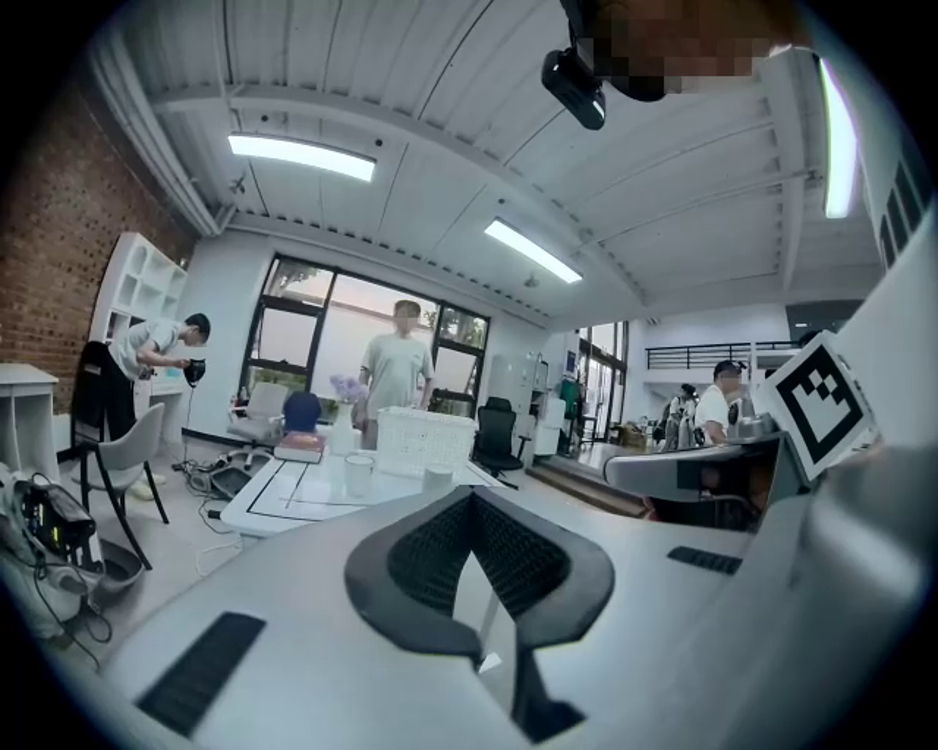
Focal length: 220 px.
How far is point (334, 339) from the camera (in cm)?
274.8
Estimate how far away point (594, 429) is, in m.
5.29
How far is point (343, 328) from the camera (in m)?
2.80
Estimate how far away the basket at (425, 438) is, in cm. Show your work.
Physical span ≈ 31.1 cm
Opposite edges: (378, 439), (470, 446)
Apparent span = √((470 − 378)² + (446 − 439)²) = 92 px
Depth = focal length × physical span ÷ apparent span = 220 × 31.1 ÷ 92 = 74.4 cm
